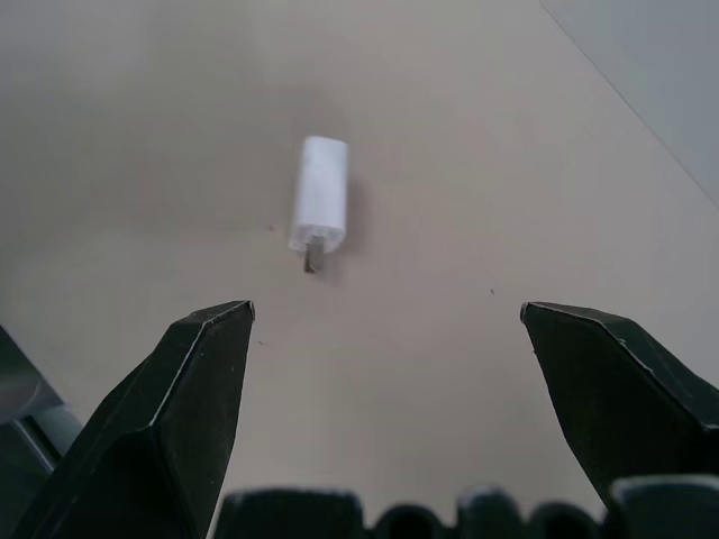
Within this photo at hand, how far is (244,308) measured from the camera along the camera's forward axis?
0.320 feet

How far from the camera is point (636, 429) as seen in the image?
6.6 centimetres

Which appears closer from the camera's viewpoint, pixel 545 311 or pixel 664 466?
pixel 664 466

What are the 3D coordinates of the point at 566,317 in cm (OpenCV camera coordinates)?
(4.0, 0.9, 8.4)

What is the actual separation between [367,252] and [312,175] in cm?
5.3

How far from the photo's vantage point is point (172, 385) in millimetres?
63

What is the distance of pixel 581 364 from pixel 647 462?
0.019 metres

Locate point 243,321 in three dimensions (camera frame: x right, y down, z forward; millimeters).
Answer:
(-24, 12, 96)

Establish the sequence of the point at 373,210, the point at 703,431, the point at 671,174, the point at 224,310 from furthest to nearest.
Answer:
the point at 671,174, the point at 373,210, the point at 224,310, the point at 703,431

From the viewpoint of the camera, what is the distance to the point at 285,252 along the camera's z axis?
225mm

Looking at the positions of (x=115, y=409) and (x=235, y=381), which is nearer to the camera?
(x=115, y=409)

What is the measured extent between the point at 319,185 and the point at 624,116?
11.35 inches

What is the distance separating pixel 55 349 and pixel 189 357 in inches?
6.29

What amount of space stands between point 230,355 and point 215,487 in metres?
0.023

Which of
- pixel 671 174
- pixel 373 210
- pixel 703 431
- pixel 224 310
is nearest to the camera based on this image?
pixel 703 431

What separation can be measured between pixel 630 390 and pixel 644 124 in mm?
375

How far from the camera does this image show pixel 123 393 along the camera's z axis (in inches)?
2.46

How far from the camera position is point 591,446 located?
77 mm

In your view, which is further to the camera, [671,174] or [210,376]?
[671,174]

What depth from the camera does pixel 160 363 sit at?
0.067 metres

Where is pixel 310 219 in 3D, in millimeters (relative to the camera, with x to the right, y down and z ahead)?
(-19, -22, 201)

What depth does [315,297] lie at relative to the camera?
219mm

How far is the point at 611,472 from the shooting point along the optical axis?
7.2 centimetres
